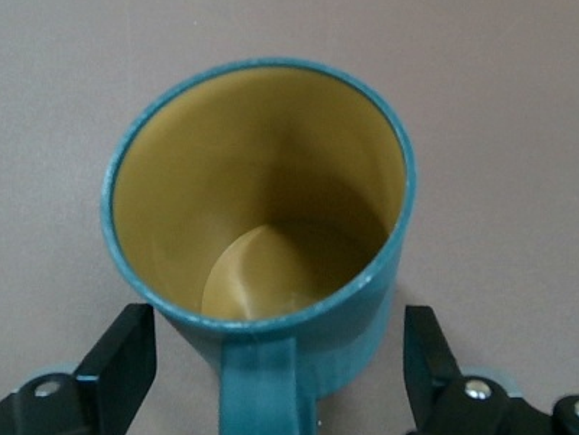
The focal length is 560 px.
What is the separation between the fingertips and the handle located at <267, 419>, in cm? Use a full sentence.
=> The separation between the fingertips and the handle located at <267, 419> measures 4.0 cm.
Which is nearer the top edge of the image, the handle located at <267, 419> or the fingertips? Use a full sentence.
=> The fingertips are closer to the top edge than the handle located at <267, 419>.
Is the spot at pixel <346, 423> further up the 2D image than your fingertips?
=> No.
